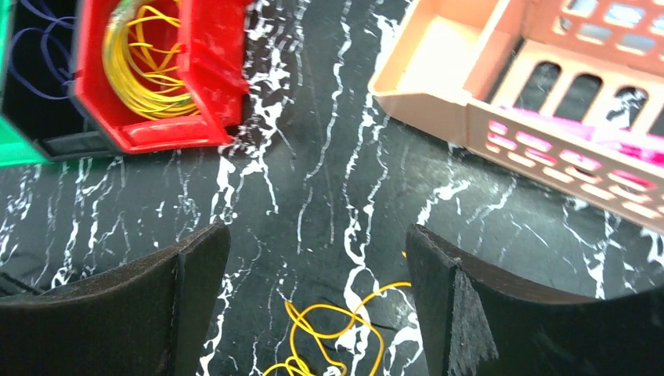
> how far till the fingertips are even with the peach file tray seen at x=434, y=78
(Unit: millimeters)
137 mm
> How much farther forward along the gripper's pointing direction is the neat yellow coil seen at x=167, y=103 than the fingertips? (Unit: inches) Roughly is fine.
7 in
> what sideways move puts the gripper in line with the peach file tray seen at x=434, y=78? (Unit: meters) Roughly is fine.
right by 0.08 m
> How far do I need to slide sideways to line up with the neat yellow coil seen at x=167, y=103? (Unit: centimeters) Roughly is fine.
left by 14 cm
